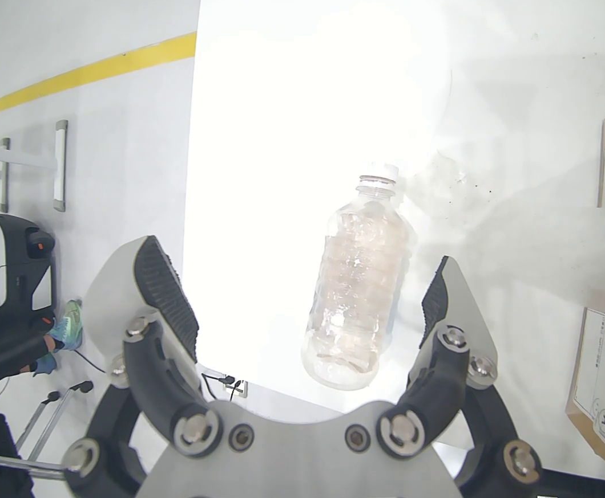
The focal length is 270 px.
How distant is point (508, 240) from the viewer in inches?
8.55

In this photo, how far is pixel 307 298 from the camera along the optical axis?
284 mm

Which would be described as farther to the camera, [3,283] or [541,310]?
[3,283]

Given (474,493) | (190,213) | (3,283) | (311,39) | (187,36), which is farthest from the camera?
(3,283)

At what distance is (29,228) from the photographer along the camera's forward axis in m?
1.350

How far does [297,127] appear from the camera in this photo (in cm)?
27.6

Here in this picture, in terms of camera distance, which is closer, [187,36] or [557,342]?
[557,342]

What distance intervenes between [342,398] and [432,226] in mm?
192

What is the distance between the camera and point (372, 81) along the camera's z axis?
0.812 feet

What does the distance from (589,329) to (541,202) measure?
106 millimetres

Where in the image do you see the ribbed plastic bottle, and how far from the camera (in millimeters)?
(358,278), 212 millimeters

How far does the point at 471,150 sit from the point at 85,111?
1.738 m

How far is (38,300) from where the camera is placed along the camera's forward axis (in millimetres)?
1348

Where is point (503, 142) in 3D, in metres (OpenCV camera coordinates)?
(0.164, -0.087, 0.214)

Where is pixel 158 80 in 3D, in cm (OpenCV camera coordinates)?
(-61.6, -72.5, 112.5)

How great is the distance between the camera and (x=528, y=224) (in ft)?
0.694

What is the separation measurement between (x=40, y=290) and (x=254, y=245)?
5.589ft

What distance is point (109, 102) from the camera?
1235 mm
